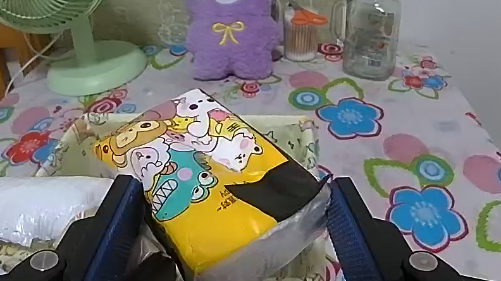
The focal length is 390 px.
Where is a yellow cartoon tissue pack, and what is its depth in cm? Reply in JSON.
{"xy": [210, 177], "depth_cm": 10.6}
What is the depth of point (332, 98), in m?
0.50
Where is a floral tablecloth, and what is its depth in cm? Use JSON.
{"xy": [419, 158], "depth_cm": 38.1}
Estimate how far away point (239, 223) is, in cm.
9.5
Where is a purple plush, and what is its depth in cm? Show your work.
Pixel: (233, 9)
Edges: (187, 11), (272, 8)
Apparent size = √((272 - 187)² + (11 - 8)²) = 85 px
Real size ≈ 12.4 cm
Depth = focal length · real size / apparent size = 390 · 12.4 / 85 = 56.9 cm
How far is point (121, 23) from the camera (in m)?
0.69
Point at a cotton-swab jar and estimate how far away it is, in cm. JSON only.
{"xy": [300, 31], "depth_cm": 57.9}
